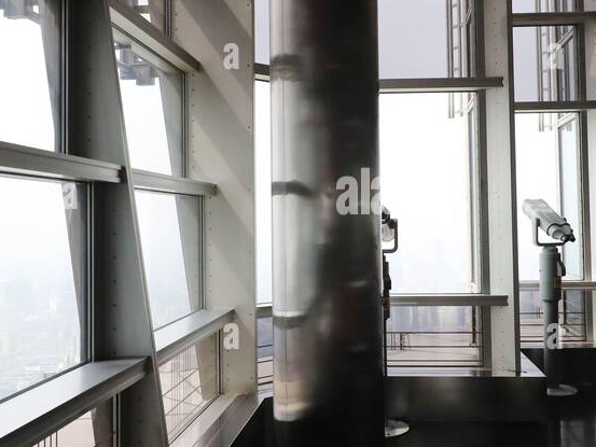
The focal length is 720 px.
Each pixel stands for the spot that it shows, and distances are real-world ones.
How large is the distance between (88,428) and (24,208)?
0.86m

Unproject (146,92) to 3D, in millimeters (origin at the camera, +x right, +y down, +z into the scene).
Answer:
(-780, -688, 3978)

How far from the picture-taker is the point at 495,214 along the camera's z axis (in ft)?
17.0

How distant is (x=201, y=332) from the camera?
149 inches

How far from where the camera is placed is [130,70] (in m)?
3.84

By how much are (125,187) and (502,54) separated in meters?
3.28

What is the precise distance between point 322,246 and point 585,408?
8.51 ft

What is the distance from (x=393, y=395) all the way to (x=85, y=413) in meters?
2.59

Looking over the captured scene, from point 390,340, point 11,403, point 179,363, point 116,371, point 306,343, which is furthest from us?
point 390,340

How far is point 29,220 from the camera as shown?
2453 mm

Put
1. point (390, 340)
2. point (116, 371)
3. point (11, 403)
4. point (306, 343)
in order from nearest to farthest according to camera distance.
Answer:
point (11, 403), point (116, 371), point (306, 343), point (390, 340)

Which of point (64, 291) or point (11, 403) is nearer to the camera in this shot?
point (11, 403)

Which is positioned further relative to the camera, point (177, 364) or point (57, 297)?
point (177, 364)

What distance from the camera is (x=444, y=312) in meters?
5.29

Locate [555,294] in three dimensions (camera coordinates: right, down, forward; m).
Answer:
(1.94, 0.54, 5.23)

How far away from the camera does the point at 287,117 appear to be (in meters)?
3.40

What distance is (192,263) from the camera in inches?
175

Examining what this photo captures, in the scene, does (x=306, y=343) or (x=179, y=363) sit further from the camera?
(x=179, y=363)

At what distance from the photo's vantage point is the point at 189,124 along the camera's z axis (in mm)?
4565

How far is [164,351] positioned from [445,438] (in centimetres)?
189

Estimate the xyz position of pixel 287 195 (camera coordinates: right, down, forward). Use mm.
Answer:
(-38, -127, 3370)

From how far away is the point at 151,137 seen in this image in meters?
4.04

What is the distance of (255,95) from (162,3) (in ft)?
2.42
